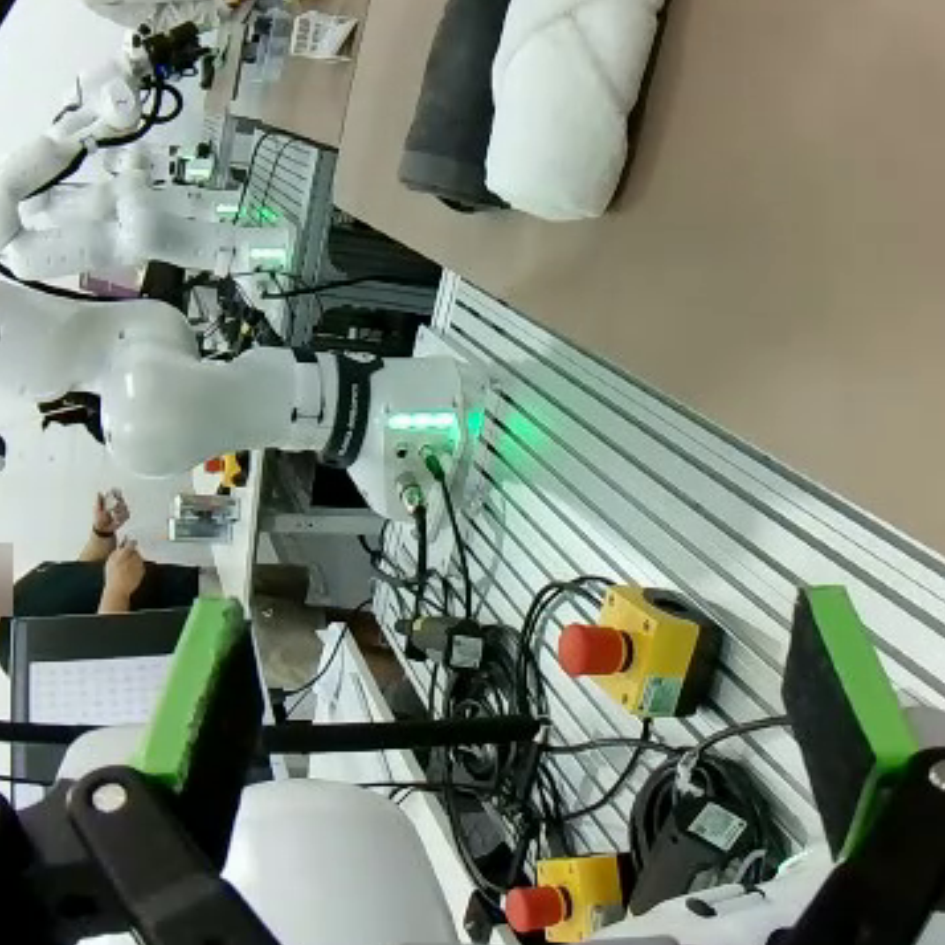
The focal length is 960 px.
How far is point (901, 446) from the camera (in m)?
0.355
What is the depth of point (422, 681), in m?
1.092
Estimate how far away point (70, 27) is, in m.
4.899
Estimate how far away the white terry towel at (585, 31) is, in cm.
55.0
